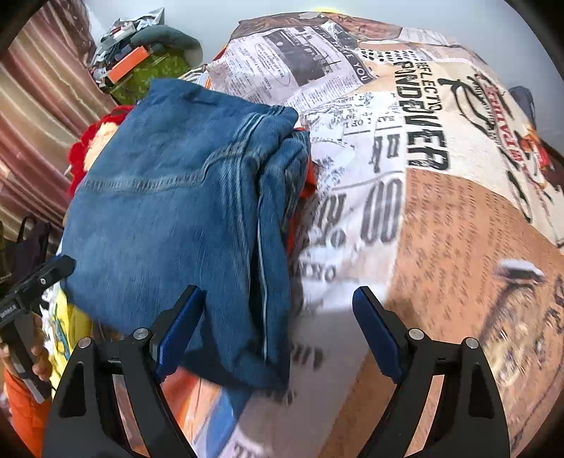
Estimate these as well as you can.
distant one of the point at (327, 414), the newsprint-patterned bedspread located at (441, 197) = newsprint-patterned bedspread located at (441, 197)
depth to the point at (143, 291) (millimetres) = 115
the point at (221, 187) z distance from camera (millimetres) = 135
